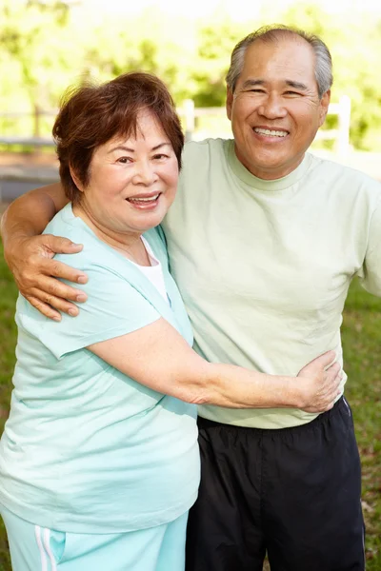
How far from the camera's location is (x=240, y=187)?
2471 mm

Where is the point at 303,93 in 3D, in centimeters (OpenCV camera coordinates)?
(36, -60, 236)

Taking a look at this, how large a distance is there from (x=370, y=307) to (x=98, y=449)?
5743mm

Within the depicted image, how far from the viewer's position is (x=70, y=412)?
2066mm

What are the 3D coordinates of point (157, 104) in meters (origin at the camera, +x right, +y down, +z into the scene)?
(-0.09, -0.50, 2.07)

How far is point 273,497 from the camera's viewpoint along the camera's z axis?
2506mm

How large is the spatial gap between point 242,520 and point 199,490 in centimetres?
18

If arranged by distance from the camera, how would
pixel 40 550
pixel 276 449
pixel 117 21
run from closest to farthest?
pixel 40 550 < pixel 276 449 < pixel 117 21

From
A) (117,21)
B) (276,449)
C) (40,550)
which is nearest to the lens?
(40,550)

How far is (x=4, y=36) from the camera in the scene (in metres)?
18.5

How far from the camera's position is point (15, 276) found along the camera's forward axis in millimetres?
2238

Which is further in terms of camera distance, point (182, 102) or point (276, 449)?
point (182, 102)

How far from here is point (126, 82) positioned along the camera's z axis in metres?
2.06

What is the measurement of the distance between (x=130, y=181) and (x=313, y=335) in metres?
0.83

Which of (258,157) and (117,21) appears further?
(117,21)

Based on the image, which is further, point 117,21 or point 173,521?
point 117,21

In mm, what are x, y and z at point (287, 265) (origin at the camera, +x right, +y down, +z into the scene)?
(305, -65, 2369)

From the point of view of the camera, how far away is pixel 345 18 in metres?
18.2

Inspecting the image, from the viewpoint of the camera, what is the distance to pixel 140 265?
87.1 inches

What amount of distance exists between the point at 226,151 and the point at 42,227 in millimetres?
679

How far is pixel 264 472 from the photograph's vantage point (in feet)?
8.17

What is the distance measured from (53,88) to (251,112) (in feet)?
58.9

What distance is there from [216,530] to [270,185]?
1.19 metres
